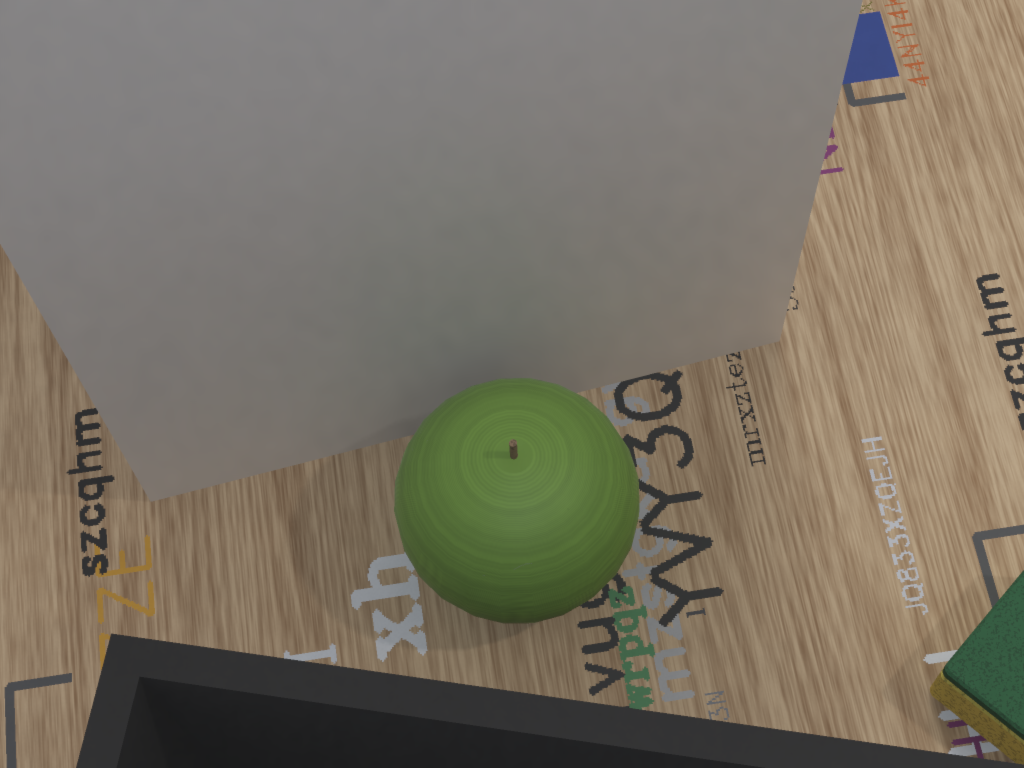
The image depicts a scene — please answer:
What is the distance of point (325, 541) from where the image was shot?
0.62 metres

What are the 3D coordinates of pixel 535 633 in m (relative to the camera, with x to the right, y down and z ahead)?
(0.008, 0.087, 0.606)

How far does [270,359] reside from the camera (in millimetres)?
560

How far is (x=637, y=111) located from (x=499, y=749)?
0.630 feet

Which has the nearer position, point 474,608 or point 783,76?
point 783,76

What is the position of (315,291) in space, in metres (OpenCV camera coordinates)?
(-0.060, -0.028, 0.529)

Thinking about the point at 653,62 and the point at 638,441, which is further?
the point at 638,441

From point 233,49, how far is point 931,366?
1.072ft

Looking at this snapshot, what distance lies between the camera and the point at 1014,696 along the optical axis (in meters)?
0.56

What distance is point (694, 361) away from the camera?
64.8cm

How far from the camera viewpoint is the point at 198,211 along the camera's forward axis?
0.47 m

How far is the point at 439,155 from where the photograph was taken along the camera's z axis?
481 millimetres

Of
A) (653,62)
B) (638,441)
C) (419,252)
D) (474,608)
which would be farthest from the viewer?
(638,441)

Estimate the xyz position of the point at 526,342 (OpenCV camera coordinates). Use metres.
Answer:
(0.005, -0.014, 0.597)

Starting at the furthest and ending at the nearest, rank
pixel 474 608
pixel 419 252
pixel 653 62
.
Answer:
pixel 474 608
pixel 419 252
pixel 653 62

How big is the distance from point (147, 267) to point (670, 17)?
0.16 meters

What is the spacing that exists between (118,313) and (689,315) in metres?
0.20

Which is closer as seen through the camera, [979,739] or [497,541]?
[497,541]

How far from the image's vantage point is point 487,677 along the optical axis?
1.966 feet

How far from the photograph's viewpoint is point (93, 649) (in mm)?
608

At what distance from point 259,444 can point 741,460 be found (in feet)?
0.57

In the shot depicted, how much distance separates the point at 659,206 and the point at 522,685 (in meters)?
0.17

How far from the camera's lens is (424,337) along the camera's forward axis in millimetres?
574
